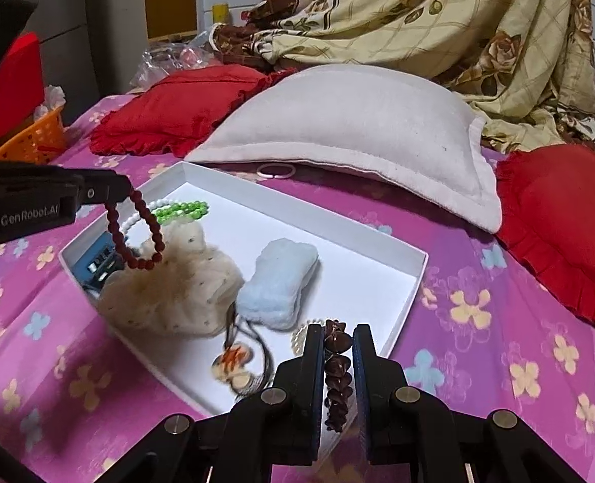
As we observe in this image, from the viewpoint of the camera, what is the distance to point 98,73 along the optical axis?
1412 mm

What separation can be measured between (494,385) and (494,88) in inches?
32.26

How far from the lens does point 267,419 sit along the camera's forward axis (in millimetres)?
68

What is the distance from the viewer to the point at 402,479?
0.16m

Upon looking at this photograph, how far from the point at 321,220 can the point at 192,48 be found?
0.85 meters

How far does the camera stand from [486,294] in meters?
0.27

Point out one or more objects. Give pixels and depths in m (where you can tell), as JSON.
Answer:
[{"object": "orange-and-cream charm", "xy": [232, 362], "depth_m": 0.222}, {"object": "dark brown bead bracelet", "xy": [337, 378]}]

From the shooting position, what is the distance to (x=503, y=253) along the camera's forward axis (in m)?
0.31

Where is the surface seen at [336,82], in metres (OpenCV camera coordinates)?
(0.051, -0.229, 0.408)

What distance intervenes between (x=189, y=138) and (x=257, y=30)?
626 millimetres

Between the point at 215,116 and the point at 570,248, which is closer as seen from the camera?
the point at 570,248

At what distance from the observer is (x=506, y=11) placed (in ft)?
1.64

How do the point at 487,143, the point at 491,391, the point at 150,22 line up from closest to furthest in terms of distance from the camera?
the point at 491,391 → the point at 487,143 → the point at 150,22

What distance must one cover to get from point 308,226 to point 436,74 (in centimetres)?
64.6

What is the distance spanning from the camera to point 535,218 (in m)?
0.30

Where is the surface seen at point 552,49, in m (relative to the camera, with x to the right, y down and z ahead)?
(0.647, -0.526, 0.498)

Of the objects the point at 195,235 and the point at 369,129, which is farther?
the point at 369,129

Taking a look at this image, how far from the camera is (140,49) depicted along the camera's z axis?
1221 mm
